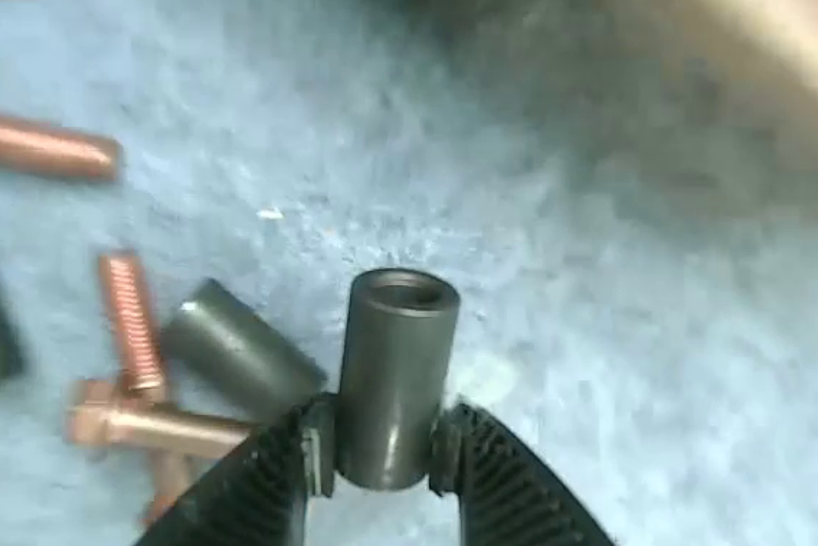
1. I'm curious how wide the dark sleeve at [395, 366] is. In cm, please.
1.8 centimeters wide.
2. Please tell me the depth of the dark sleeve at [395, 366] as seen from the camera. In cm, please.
About 10.4 centimeters.
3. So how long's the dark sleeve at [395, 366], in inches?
Approximately 1.5 inches.
